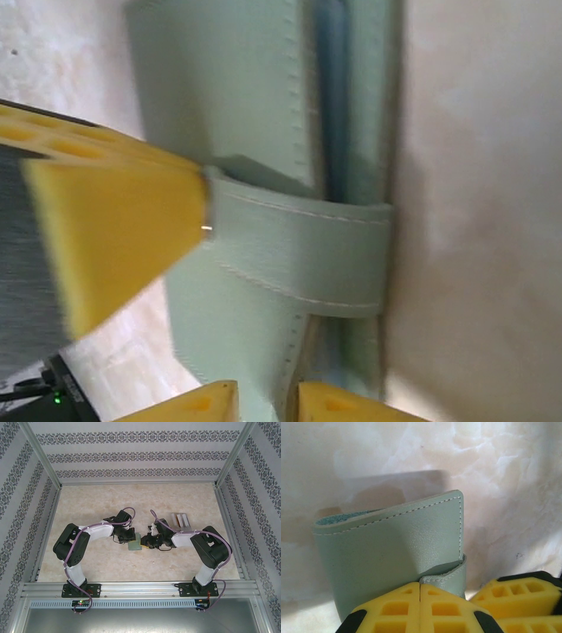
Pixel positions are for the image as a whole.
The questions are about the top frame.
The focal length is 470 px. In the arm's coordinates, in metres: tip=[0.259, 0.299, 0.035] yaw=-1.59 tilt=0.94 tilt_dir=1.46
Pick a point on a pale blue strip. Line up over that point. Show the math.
Pale blue strip: pixel (324, 80)
Going straight down, the gripper lands at: (321, 374)
Gap right in the image ≈ -0.008 m
Gap up in the image ≈ 0.060 m
Image right, in the arm's axes = (cos(yaw), sin(yaw)) = (cos(-1.59), sin(-1.59)) = (-0.019, -1.000)
Image up, in the arm's axes = (-sin(yaw), cos(yaw)) = (1.000, -0.019)
Move = gap right × image right + gap up × image up = -0.008 × (-0.019, -1.000) + 0.060 × (1.000, -0.019) = (0.060, 0.007) m
Target = tip + move = (0.259, 0.299) + (0.060, 0.007) = (0.319, 0.306) m
Distance to move = √(0.060² + 0.007²) = 0.060 m
Lined up before the move (within 0.02 m)? 0.060 ≥ 0.02, so no
